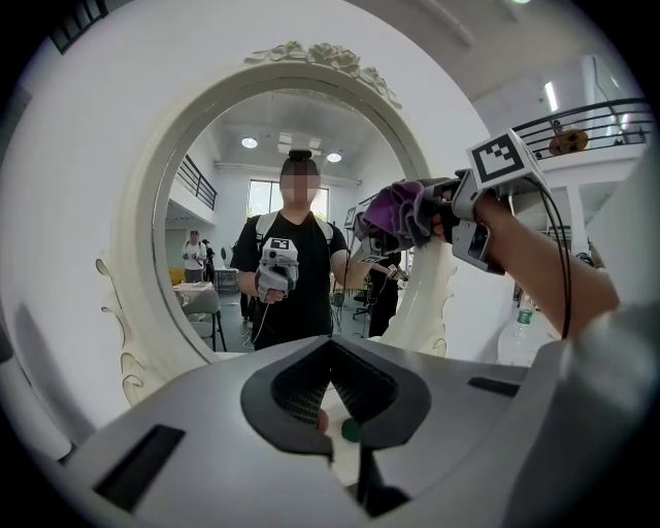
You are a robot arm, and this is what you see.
Guess how far the point at [431, 277] is from the lens. [meters] Roughly is fine.
Answer:
0.26 metres.
What's the camera depth reading for the point at [449, 201]? [meters] Roughly is fine.
Answer:
0.18 metres.
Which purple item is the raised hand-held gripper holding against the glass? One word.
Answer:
Cloth
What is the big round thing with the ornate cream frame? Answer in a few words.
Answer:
A mirror
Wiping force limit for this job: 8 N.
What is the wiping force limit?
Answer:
The wiping force limit is 8 N.
how about the cloth @ [398, 211], is it farther than 0.14 metres from the camera
Answer:
Yes.
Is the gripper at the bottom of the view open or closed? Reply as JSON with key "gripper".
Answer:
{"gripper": "open"}
